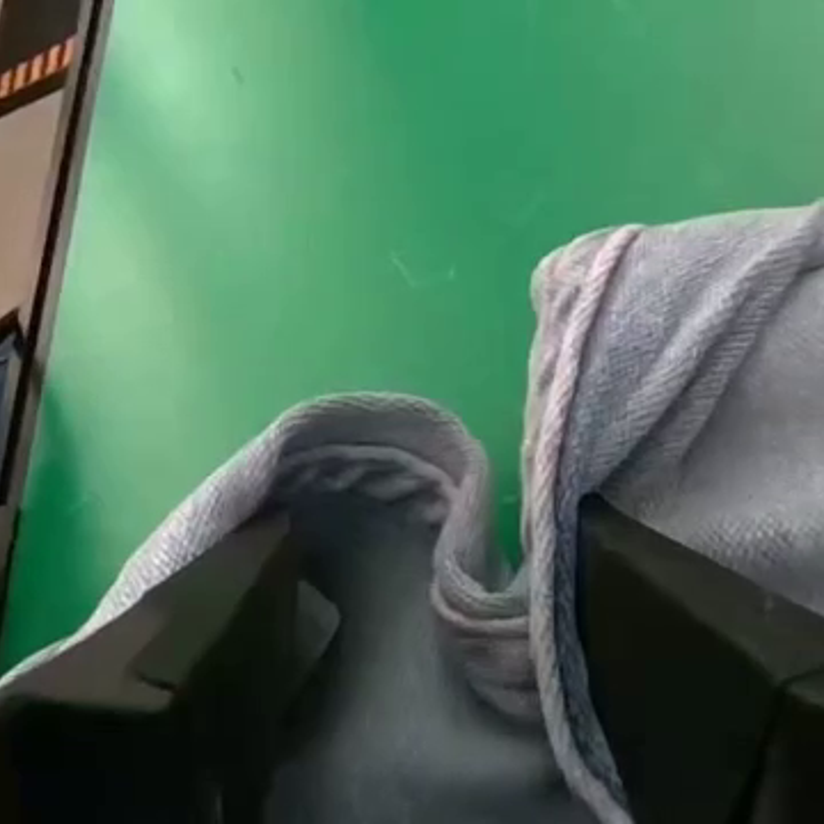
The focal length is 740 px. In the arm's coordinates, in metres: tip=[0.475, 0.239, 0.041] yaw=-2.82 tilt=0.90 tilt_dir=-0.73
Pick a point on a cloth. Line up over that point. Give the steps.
Cloth: at (806, 385)
Where the gripper would land: (502, 572)
Offset right in the image ≈ 0.053 m
Offset up in the image ≈ 0.017 m
Image right, in the arm's axes = (cos(yaw), sin(yaw)) = (cos(-2.82), sin(-2.82)) = (-0.949, -0.316)
Image up, in the arm's axes = (-sin(yaw), cos(yaw)) = (0.316, -0.949)
Move = offset right · image right + offset up · image up = 0.053 · (-0.949, -0.316) + 0.017 · (0.316, -0.949) = (-0.045, -0.033) m
Goal = tip + move = (0.475, 0.239) + (-0.045, -0.033) = (0.430, 0.206) m
Distance to move = √((-0.045)² + (-0.033)²) = 0.056 m
Already lined up (within 0.02 m)? 0.056 ≥ 0.02, so no
